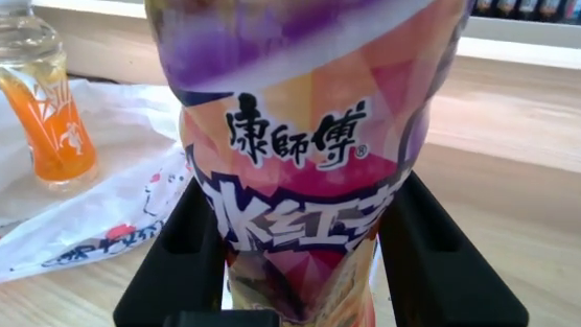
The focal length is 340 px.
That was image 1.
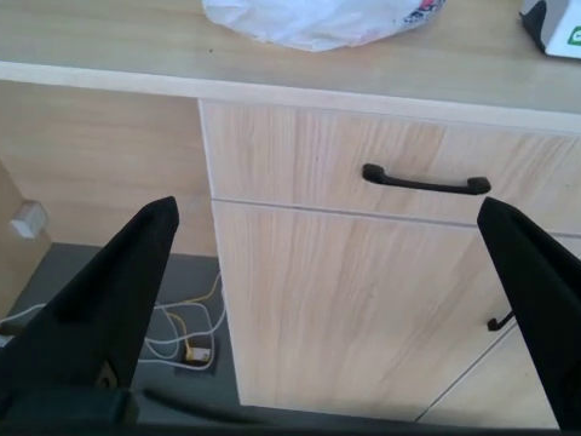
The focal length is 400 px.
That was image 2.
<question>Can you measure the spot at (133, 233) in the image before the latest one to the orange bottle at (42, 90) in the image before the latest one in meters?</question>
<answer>Approximately 0.168 m.</answer>
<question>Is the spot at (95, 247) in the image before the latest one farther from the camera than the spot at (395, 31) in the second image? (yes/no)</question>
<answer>No.</answer>
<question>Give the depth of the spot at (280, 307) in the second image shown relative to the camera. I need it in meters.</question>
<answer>Approximately 0.595 m.</answer>
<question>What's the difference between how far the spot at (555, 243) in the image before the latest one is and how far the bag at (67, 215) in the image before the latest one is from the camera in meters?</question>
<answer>Approximately 0.075 m.</answer>
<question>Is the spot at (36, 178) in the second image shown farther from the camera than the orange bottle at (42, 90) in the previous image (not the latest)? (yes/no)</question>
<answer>Yes.</answer>
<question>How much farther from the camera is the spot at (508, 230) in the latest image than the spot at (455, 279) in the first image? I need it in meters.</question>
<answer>0.040 m.</answer>
